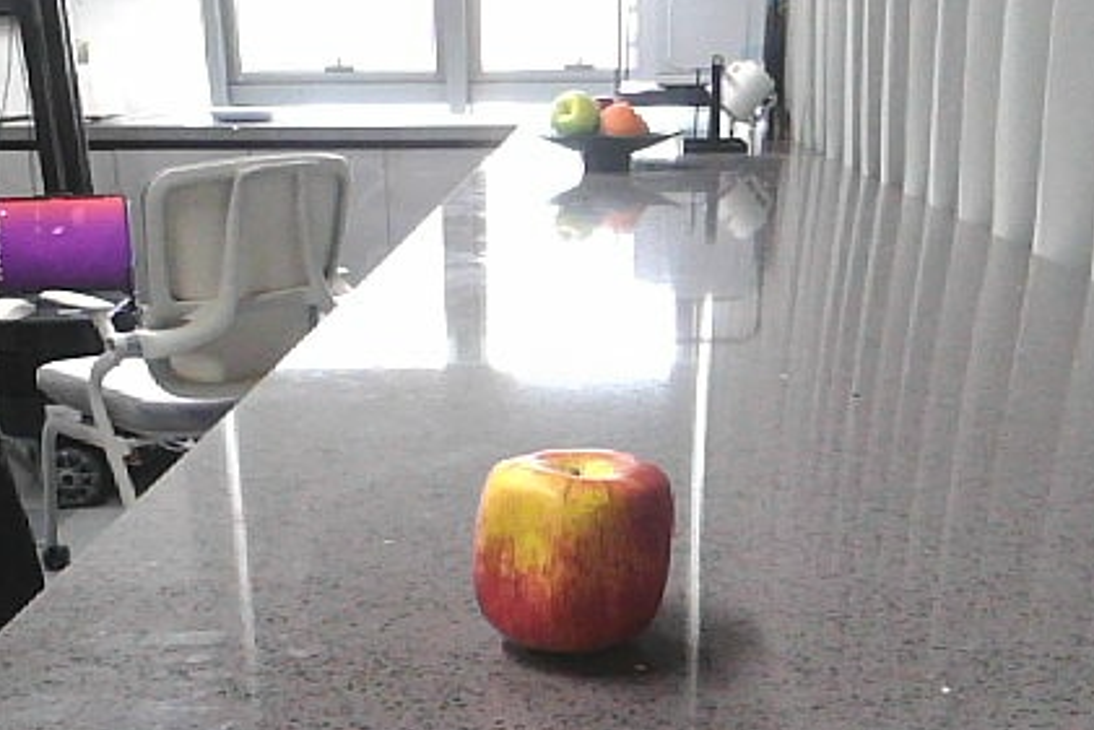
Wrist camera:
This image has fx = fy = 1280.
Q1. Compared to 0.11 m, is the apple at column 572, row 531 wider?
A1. No.

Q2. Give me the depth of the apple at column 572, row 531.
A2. 408 mm.

